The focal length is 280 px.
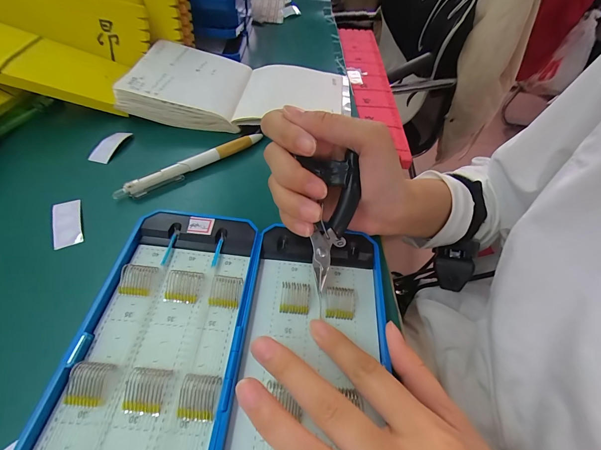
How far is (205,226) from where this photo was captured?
0.212 meters

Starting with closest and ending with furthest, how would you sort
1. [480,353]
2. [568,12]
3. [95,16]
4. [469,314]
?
[480,353] → [469,314] → [95,16] → [568,12]

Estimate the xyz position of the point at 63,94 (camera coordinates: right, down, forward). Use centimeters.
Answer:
(-23.6, -13.0, 28.2)

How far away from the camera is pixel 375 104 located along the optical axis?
34.5 cm

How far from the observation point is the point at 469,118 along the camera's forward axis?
0.783 metres

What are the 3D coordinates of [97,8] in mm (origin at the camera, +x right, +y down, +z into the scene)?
(-229, -244, 319)

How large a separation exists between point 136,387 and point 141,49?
1.218ft

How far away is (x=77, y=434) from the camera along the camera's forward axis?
5.43 inches

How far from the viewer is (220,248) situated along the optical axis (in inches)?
8.11

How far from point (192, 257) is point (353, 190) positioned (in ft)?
0.399

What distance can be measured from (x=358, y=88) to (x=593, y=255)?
0.973ft

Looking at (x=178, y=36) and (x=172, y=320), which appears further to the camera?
(x=178, y=36)

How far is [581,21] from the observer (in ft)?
4.595

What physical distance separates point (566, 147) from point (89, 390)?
34.5 cm

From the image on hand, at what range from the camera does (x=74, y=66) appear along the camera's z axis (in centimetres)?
33.3

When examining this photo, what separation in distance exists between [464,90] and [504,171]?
2.015ft

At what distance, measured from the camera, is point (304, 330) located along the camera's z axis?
6.97 inches

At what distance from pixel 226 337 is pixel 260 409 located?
5.9cm

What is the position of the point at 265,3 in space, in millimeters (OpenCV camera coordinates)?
(-69, -438, 558)

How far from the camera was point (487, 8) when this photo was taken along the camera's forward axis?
0.685m

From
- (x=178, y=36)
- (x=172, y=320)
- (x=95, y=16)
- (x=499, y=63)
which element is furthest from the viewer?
(x=499, y=63)

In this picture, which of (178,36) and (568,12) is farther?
(568,12)
